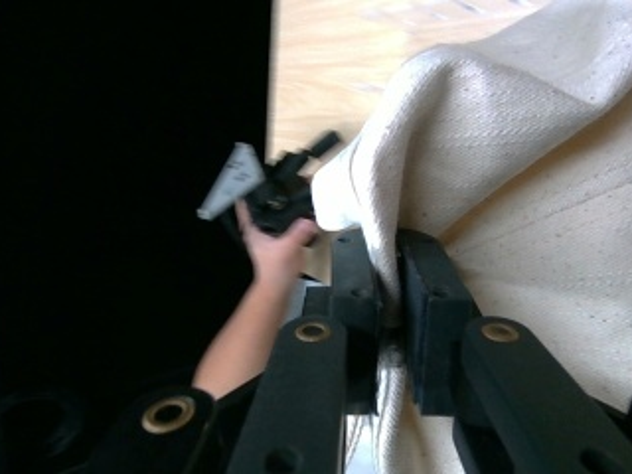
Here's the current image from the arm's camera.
- So is the spot at pixel (x=192, y=293) further from the camera than 72 in, would you say?
A: No B: Yes
- A
- Ranking the spot at pixel (x=429, y=303) and the spot at pixel (x=79, y=411) by distance from the camera, which comes out farther?
A: the spot at pixel (x=79, y=411) B: the spot at pixel (x=429, y=303)
- A
- how much farther is the spot at pixel (x=297, y=119) compared to the spot at pixel (x=293, y=332)
A: 5.6 in B: 10.8 in C: 2.9 in D: 20.7 in
- D
- depth from camera for the spot at pixel (x=214, y=255)
A: 105.8 in B: 49.2 in C: 22.9 in D: 227.5 in
- B
- What's the 3D distance the spot at pixel (x=44, y=346) to the spot at pixel (x=192, y=293)?
A: 14.7 in B: 31.6 in
- A
- Work out how far the spot at pixel (x=44, y=346) is from the camera's viewpoint.
A: 92.5 in B: 404.9 in C: 193.5 in D: 44.2 in
- D
